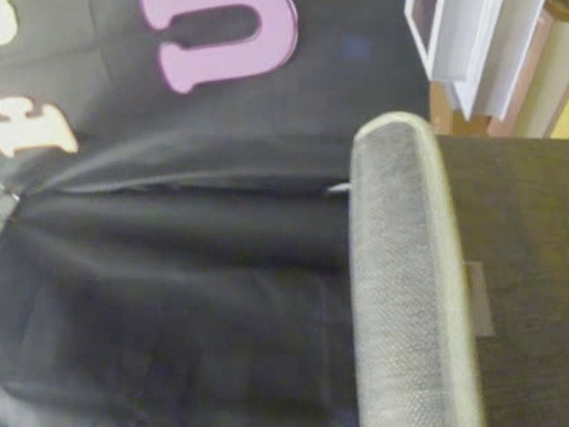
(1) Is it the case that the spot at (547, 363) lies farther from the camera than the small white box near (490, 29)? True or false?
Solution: False.
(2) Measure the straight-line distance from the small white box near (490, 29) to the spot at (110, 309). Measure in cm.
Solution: 99.7 cm.
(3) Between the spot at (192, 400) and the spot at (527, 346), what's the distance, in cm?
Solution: 80.2 cm.
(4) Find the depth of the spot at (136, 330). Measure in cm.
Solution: 95.3 cm.
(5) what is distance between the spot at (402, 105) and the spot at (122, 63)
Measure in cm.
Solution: 65.5 cm.
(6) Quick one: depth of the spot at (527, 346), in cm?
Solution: 15.4 cm.
